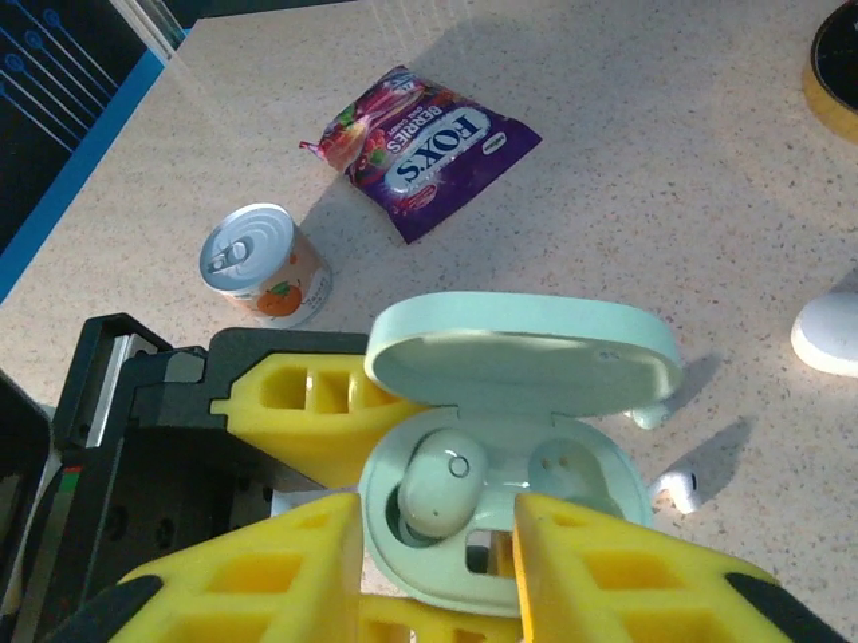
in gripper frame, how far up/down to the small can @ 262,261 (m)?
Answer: Shift 0.046 m down.
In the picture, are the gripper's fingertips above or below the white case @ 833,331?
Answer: In the picture, the gripper's fingertips are below the white case @ 833,331.
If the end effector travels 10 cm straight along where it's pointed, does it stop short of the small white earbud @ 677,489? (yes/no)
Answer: yes
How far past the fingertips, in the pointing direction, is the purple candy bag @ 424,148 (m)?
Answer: Close to 0.351 m.
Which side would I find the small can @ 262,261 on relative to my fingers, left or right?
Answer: Going by the photo, left.
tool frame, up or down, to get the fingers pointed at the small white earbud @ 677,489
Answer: You'd move down.
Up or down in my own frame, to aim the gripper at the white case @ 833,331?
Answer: The gripper should go down.
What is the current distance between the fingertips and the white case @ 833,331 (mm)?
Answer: About 267 mm from the white case @ 833,331.
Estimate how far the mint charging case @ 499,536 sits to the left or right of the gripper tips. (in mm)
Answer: I'd say 12 mm right.
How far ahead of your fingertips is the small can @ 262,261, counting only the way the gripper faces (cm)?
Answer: 27.1 cm along the approach axis.
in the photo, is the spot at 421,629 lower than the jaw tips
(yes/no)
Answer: Yes.
